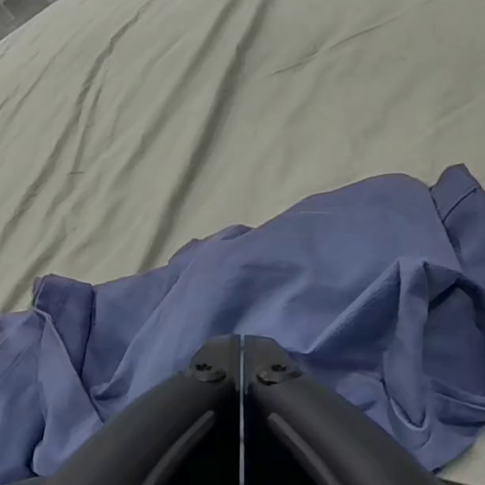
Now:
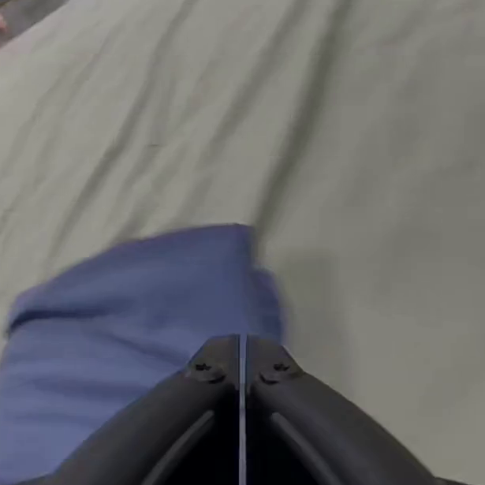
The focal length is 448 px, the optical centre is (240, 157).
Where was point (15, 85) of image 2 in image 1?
out of view
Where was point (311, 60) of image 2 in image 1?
[217, 89]
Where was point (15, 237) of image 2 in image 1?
out of view
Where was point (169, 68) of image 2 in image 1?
[93, 99]
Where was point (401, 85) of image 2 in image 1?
[294, 110]
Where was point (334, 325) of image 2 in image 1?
hidden
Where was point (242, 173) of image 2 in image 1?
[149, 196]
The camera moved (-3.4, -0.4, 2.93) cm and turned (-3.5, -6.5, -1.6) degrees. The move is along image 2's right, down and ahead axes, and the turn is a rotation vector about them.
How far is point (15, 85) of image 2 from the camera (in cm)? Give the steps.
In image 1: out of view, so can't triangulate
Depth by eye ~ 81.9 cm
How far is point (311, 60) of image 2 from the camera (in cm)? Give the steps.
In image 1: (217, 89)
Lens distortion: small
With the camera's turn undone = (217, 89) rotated by (3.5, 6.5, 1.6) degrees = (270, 61)
Shift in x = 270 - 311 = -41 px
Pixels from centre = 270 - 240 = 30 px
Depth = (focal length * move right - pixels from centre * move ahead) / shift = (448 * (-3.4) - 30 * 2.93) / (-41) = (-1523.2 - 87.9) / (-41) = -1611.1 / (-41) = 39.3 cm
